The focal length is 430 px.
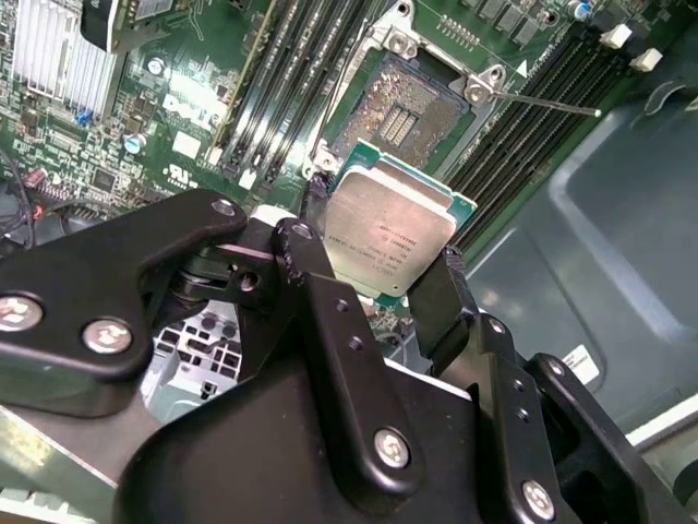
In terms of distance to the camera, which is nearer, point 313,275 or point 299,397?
point 299,397

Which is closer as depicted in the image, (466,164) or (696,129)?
(696,129)

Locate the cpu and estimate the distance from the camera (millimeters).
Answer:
(388, 225), 144 millimeters

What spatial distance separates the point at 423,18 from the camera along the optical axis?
7.89 inches

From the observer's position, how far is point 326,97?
221mm

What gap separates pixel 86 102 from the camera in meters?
0.22

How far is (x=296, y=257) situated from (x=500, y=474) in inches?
2.38

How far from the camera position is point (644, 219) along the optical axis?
0.600 ft

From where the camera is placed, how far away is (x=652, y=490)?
0.283ft

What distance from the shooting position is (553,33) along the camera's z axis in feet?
0.67

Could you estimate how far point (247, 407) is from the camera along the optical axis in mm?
65

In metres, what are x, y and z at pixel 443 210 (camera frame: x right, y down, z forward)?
(0.032, -0.017, 0.145)

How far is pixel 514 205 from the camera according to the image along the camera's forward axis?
0.26 metres

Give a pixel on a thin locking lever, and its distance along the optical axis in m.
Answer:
(544, 103), 0.177 m

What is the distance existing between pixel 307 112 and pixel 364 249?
0.11 meters

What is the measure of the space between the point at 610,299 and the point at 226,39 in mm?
211

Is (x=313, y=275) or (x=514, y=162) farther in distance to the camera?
(x=514, y=162)

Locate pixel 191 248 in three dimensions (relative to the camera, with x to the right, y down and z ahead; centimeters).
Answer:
(-3.3, -0.2, 9.1)

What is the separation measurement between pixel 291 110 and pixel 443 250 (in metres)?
0.12
